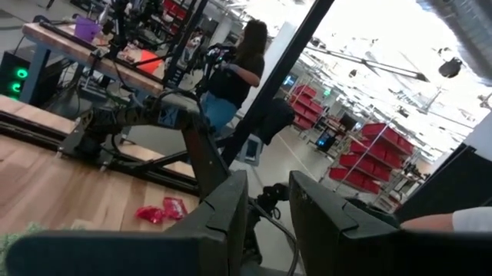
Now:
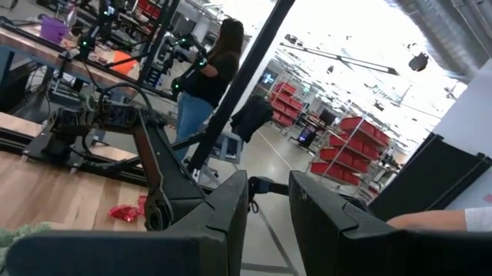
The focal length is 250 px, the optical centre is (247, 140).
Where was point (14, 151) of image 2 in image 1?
[50, 147]
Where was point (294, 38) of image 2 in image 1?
[317, 40]
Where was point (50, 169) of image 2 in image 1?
[82, 166]
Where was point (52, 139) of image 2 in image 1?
[84, 137]
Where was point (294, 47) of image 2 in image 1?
[316, 50]
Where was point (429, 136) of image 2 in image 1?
[459, 146]
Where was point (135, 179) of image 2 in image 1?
[161, 180]
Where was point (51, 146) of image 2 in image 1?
[84, 144]
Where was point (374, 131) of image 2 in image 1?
[398, 139]
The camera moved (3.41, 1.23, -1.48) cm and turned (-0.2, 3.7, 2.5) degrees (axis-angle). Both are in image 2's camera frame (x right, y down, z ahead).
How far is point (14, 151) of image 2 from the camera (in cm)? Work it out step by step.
In image 1: (50, 147)
Lens distortion: small
With the camera's turn undone = (50, 147) rotated by (0.2, -3.7, -2.5) degrees = (23, 156)
Parallax in x = 23 − 14 = 9 px, too small to triangulate
Depth by eye ≈ 61.7 cm
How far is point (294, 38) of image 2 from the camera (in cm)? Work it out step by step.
In image 1: (317, 40)
Lens distortion: small
With the camera's turn undone = (317, 40) rotated by (0.2, -3.7, -2.5) degrees = (296, 38)
Parallax in x = 296 − 294 = 2 px, too small to triangulate
Depth by eye ≈ 510.4 cm
